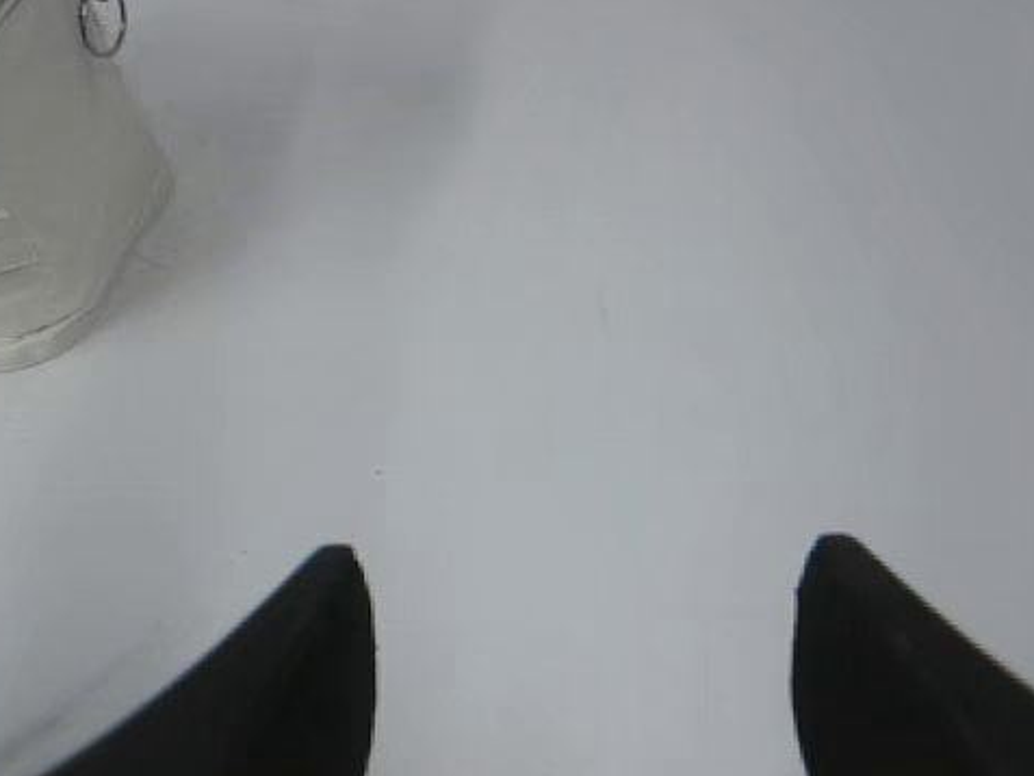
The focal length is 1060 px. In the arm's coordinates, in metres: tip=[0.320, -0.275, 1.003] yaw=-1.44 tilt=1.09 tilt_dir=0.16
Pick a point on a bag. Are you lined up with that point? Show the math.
Bag: at (9, 167)
Spot straight below the gripper: below the image
Error right in the image ≈ -0.192 m
Error up in the image ≈ 0.232 m
Image right, in the arm's axes = (cos(yaw), sin(yaw)) = (cos(-1.44), sin(-1.44)) = (0.130, -0.991)
Image up, in the arm's axes = (-sin(yaw), cos(yaw)) = (0.991, 0.130)
Move = error right × image right + error up × image up = -0.192 × (0.130, -0.991) + 0.232 × (0.991, 0.130) = (0.205, 0.220) m
Goal = tip + move = (0.320, -0.275) + (0.205, 0.220) = (0.525, -0.055) m
Length of the move = √(0.205² + 0.220²) = 0.301 m
Lined up (within 0.02 m)? 0.301 ≥ 0.02, so no
